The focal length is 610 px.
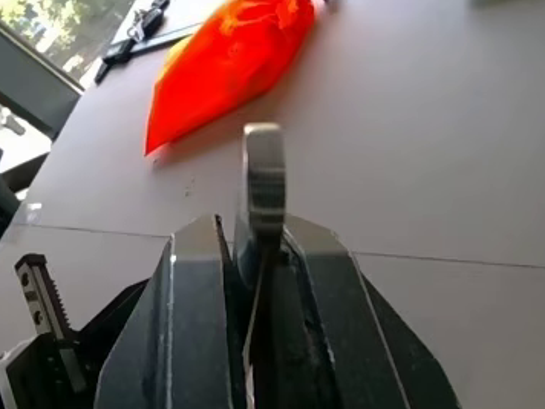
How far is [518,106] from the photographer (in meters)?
0.356

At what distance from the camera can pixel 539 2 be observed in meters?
0.387

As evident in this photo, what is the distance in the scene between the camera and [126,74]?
0.791 meters

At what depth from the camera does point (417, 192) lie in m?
0.369

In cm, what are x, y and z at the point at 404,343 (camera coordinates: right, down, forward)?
(1.4, 1.5, 7.0)

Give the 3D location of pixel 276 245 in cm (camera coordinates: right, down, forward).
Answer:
(0.0, 0.5, 7.2)

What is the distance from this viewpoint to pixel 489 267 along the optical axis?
31.8cm

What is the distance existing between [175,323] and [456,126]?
336 millimetres

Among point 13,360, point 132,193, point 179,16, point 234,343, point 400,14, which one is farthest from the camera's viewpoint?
point 179,16

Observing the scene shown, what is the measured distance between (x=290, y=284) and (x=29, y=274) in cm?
22.3

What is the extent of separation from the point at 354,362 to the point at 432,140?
0.334 meters

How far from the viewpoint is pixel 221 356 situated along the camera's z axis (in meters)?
0.064

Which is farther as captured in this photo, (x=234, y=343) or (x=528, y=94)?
(x=528, y=94)

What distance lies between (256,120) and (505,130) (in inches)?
8.59

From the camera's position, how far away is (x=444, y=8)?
1.436 ft

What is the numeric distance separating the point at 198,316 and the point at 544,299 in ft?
0.855

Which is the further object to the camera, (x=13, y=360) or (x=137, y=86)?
(x=137, y=86)

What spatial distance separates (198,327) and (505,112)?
1.080 ft

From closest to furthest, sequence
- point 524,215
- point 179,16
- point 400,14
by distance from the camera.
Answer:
point 524,215 < point 400,14 < point 179,16

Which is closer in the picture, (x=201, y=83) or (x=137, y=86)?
(x=201, y=83)

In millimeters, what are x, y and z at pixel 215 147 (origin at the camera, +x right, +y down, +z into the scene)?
(-50, -49, 537)

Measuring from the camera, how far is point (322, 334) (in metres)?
0.067

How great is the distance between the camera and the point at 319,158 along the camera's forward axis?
441 millimetres
